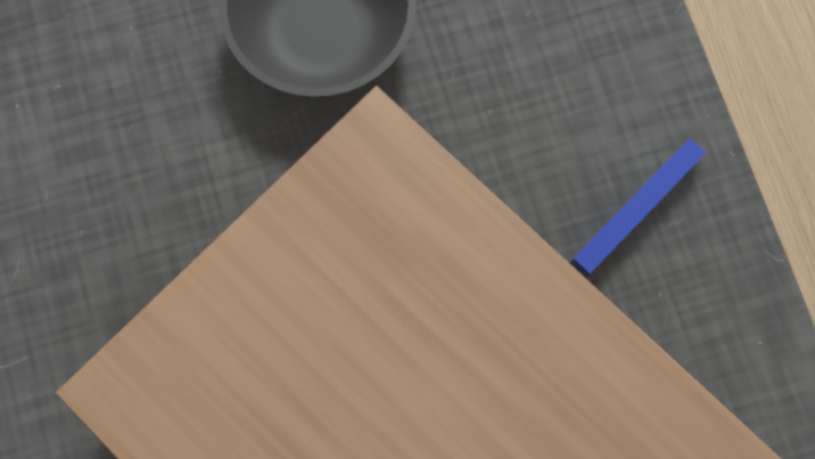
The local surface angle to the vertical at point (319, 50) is 90°.
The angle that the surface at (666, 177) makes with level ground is 0°.
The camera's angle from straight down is 15°.
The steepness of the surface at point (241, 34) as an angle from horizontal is 60°.
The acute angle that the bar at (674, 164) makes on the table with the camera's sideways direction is 46°.
